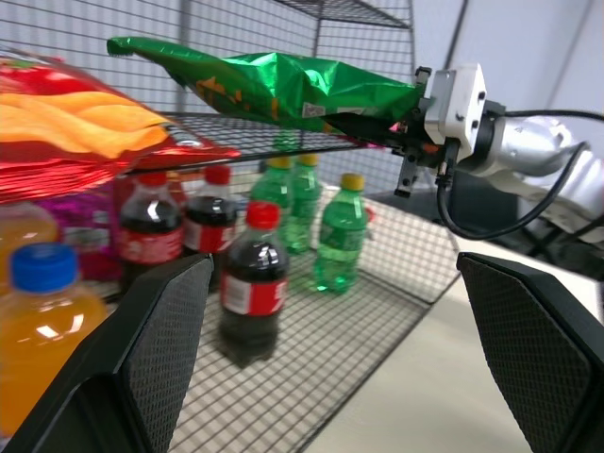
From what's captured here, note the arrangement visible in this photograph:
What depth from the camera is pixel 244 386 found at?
1.059ft

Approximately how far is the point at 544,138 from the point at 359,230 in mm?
209

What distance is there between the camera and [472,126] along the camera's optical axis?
0.271m

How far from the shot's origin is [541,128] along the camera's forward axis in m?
0.309

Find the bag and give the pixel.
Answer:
(274, 85)

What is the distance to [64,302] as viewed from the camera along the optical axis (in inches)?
7.42

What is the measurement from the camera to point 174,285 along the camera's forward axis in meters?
0.076

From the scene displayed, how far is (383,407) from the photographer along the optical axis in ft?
1.075

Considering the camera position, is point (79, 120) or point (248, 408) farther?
point (248, 408)

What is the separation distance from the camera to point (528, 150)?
0.305 metres

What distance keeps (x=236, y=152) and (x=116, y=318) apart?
144 mm

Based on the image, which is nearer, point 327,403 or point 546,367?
point 546,367

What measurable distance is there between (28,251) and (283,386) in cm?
23.2

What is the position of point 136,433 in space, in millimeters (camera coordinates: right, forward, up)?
(-27, 61, -34)

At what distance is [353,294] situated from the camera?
489mm

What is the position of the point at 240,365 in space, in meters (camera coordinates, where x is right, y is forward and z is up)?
(-0.056, 0.338, -0.125)

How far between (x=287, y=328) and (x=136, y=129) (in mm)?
286

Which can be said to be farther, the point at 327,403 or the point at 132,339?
the point at 327,403
